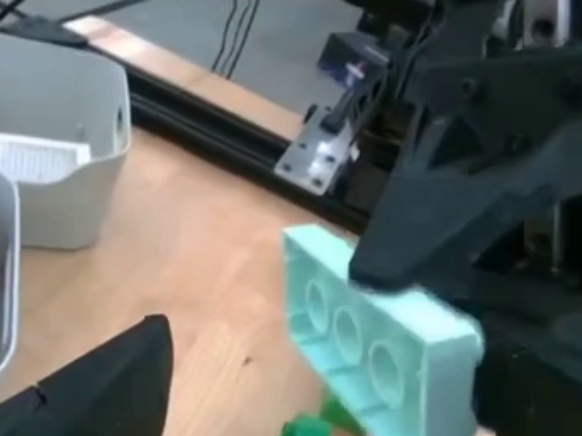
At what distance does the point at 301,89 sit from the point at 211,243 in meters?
2.38

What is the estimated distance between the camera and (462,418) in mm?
94

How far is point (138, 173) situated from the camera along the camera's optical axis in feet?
1.48

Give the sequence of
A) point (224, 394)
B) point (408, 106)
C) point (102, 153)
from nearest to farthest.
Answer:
point (224, 394) < point (102, 153) < point (408, 106)

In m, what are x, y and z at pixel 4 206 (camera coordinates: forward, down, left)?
(0.266, -0.006, 0.142)

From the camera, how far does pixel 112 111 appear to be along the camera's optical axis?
0.40 m

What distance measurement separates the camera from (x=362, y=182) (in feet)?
1.59

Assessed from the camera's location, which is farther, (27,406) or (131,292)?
(131,292)

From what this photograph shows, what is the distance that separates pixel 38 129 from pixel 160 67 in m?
0.23

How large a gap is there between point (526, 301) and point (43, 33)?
52.4 centimetres

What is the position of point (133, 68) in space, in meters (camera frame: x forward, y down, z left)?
(0.548, -0.149, 0.158)

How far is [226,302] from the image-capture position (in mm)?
375

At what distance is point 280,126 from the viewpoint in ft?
1.96

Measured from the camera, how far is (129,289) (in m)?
0.35

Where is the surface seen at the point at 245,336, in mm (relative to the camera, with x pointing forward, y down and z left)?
(357, 78, 30)

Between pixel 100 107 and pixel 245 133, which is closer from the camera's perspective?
pixel 100 107

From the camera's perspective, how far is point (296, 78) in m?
2.78

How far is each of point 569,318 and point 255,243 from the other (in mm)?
314

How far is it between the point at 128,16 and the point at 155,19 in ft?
0.48

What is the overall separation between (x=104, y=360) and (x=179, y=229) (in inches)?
13.38

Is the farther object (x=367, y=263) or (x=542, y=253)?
(x=542, y=253)

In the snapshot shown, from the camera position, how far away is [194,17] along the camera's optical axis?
118.90 inches

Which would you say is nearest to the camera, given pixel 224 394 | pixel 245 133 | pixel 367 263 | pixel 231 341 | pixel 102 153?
pixel 367 263
